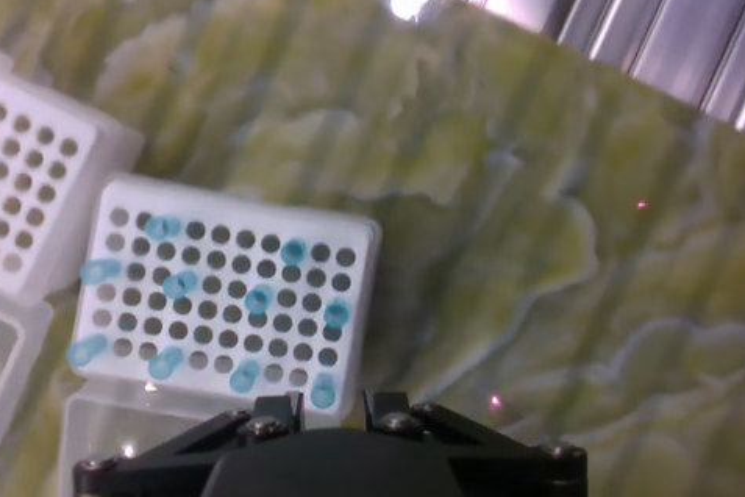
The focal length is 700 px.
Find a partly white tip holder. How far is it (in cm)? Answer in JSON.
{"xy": [230, 278], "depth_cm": 28.5}
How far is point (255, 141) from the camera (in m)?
0.343
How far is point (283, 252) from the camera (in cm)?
28.2
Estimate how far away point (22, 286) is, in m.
0.290
